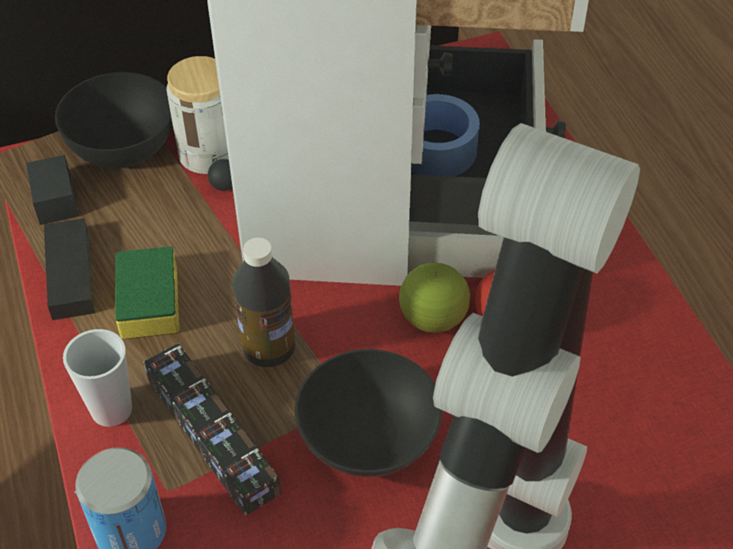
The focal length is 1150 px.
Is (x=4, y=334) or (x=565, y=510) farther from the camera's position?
(x=4, y=334)

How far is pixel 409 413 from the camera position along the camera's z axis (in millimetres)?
1283

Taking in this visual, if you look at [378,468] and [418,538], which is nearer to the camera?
[418,538]

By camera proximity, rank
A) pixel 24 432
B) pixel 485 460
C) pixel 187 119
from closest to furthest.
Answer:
pixel 485 460 < pixel 187 119 < pixel 24 432

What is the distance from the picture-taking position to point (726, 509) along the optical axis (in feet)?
3.99

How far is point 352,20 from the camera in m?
1.12

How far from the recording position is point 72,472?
1.25 metres

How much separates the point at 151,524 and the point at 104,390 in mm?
160

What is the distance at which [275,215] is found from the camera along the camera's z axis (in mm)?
1339

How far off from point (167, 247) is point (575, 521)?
585 mm

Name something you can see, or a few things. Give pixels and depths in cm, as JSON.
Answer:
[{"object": "cup", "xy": [107, 387], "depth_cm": 122.1}, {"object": "block", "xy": [68, 269], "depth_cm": 140.3}]

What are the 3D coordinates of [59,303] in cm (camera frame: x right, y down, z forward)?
(-36.6, 3.5, 136.8)

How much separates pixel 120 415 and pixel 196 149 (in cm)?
39.9

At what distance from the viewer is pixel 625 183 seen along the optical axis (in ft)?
2.29

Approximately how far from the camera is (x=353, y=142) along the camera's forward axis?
48.81 inches

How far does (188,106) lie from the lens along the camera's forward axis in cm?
145.2

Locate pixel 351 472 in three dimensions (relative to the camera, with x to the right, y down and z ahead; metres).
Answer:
(-0.015, 0.206, 1.191)

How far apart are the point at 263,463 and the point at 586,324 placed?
43.2cm
